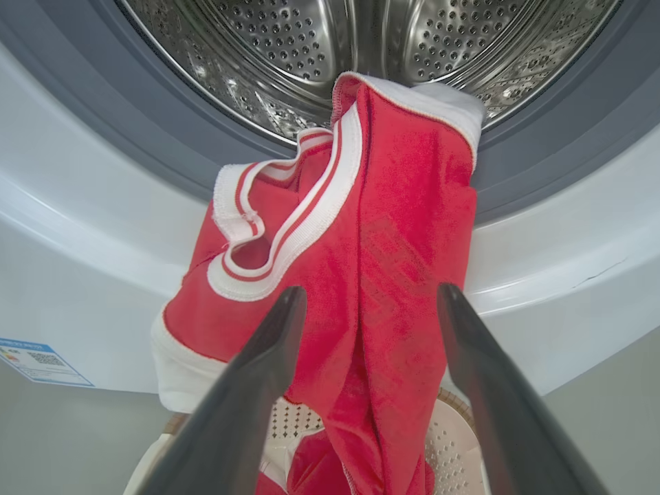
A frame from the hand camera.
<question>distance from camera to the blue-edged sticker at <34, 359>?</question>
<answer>Looks like 37.0 cm.</answer>
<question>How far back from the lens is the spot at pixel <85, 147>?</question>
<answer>It's roughly 19.4 cm from the lens.</answer>
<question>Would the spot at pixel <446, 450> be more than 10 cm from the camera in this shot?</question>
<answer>yes</answer>
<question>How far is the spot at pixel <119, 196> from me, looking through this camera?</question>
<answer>I'd estimate 21.7 cm.</answer>
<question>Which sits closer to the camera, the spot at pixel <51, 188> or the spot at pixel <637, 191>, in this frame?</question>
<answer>The spot at pixel <637, 191> is in front.</answer>
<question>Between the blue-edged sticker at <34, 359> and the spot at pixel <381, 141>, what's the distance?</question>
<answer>42.5 cm or so.</answer>
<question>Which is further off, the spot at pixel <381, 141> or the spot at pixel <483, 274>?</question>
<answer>It would be the spot at pixel <483, 274>.</answer>
